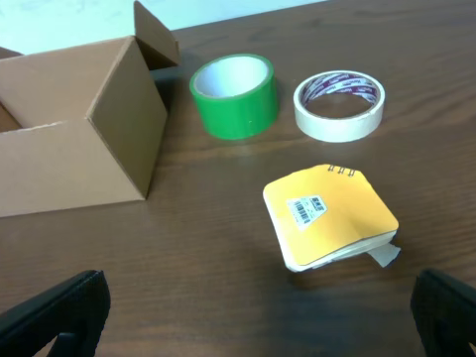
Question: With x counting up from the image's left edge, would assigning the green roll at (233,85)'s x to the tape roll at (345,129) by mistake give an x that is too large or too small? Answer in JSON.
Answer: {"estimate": "too small"}

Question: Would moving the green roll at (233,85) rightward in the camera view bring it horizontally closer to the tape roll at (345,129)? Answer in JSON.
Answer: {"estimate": "yes"}

